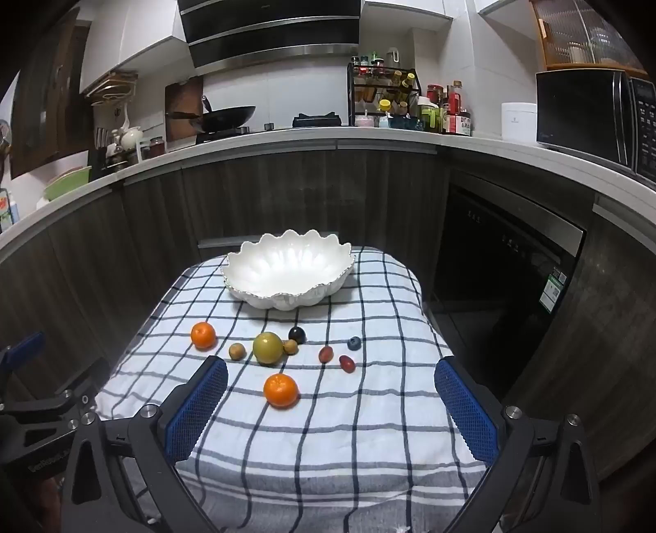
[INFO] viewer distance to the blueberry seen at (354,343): 37.8 centimetres.
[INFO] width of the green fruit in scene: 4.6 centimetres.
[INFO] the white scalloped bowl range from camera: 59.1 centimetres.
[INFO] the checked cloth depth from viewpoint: 23.5 centimetres.
